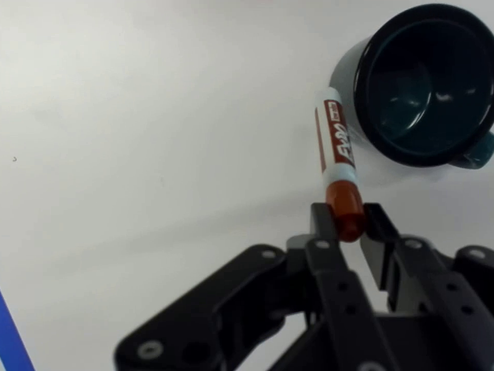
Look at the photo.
The z-distance from the camera to the marker is 18.5 cm.
From the viewpoint of this photo, the handle is 27.4 cm away.
The width of the marker is 1.6 cm.
The mug lies at roughly 32.3 cm from the camera.
